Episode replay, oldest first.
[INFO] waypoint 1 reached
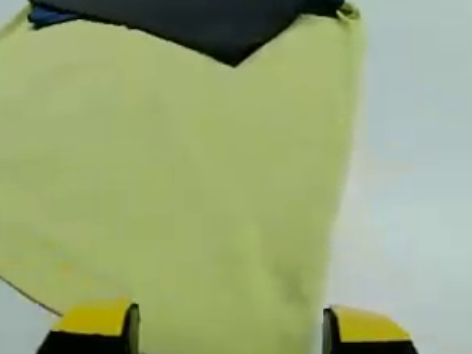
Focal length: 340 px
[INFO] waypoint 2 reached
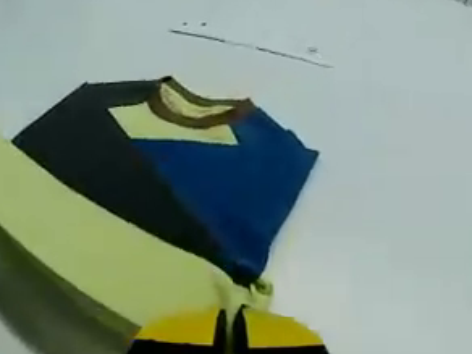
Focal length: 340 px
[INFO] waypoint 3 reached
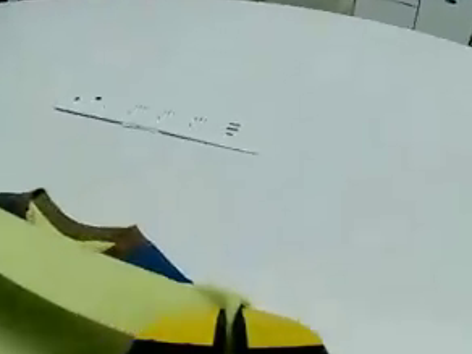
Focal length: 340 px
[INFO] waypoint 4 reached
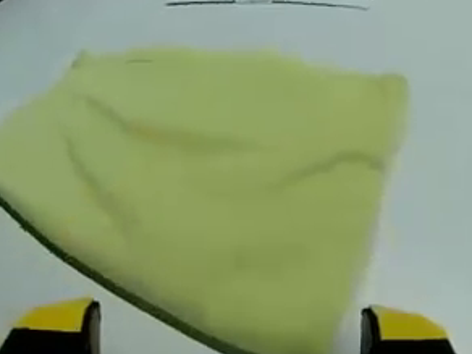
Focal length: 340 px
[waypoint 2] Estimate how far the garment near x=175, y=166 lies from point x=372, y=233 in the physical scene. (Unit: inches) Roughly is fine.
8

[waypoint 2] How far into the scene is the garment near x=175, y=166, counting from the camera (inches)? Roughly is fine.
13

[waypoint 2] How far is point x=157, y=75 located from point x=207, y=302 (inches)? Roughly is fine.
16

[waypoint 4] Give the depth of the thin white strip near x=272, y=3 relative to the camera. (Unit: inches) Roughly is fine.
15

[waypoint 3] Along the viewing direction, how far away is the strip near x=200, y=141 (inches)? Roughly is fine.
15

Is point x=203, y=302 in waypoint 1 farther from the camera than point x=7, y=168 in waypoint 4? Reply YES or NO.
NO

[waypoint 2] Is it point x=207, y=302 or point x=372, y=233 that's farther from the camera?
point x=372, y=233

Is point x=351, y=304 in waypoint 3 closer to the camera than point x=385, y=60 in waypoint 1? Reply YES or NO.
NO

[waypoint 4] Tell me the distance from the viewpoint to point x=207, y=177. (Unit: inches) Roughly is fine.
8

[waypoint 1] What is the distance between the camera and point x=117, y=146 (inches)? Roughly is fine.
7

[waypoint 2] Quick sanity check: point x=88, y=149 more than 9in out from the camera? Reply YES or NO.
YES

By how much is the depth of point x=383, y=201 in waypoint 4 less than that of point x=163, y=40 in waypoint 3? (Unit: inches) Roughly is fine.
17

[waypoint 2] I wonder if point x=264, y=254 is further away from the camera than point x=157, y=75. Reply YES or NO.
NO

